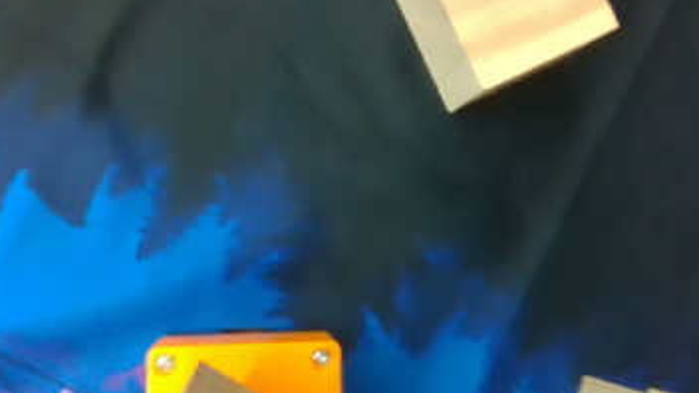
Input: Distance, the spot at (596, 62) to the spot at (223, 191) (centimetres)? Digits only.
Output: 18.2
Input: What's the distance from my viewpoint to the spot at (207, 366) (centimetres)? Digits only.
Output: 32.3
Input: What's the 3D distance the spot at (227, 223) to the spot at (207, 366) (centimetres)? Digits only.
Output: 8.9
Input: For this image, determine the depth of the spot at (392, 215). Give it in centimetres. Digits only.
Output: 40.6
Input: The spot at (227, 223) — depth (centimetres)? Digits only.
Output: 39.6
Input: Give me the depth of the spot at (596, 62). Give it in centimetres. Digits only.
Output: 42.0
